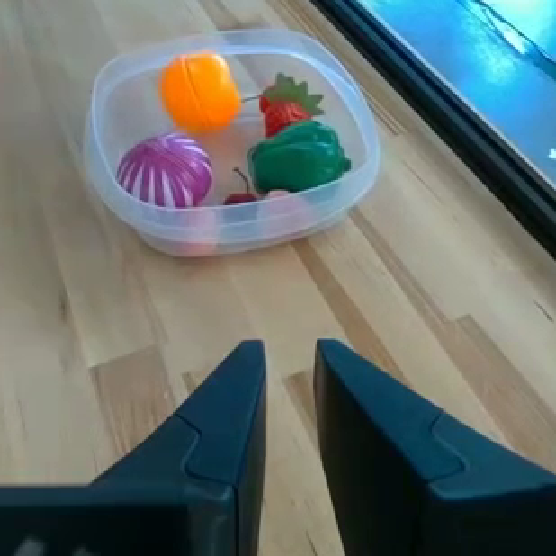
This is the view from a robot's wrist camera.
Question: Suppose the robot is aiming for the orange toy fruit @ (197,83) but is positioned above the green pepper @ (299,162) by mistake. To fix this, should it move right or left?
Answer: left

Question: If the frame were rotated by two half-turns, where would the orange toy fruit @ (197,83) sit relative to the green pepper @ (299,162), left or right?
Answer: left

